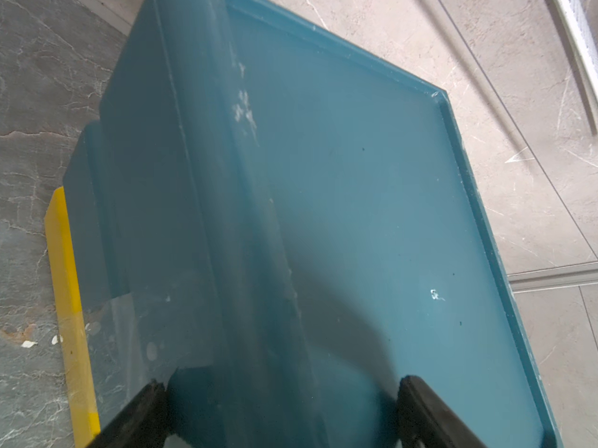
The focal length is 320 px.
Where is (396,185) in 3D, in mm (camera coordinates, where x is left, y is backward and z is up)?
(-40, -134, 15)

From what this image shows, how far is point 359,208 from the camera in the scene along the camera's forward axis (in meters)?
0.111

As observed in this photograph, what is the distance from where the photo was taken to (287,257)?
0.269 feet

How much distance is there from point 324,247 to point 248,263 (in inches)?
1.25

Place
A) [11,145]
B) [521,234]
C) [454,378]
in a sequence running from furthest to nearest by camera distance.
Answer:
[521,234]
[11,145]
[454,378]

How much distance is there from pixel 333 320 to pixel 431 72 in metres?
0.357

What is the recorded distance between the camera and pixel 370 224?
0.372 ft

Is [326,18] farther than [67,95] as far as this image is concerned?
Yes

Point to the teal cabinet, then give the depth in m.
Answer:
[369,197], 0.118 m

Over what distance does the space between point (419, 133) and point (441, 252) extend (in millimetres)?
57

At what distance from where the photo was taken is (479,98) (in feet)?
1.259

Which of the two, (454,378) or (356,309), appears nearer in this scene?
(356,309)

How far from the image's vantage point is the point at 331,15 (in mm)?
320

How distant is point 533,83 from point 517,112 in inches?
1.55

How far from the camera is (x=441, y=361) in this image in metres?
0.123

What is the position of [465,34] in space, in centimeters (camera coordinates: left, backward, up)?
(-16.4, -32.3, 17.5)

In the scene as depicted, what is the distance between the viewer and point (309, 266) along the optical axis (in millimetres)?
87

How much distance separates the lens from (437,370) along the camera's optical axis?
0.119 metres
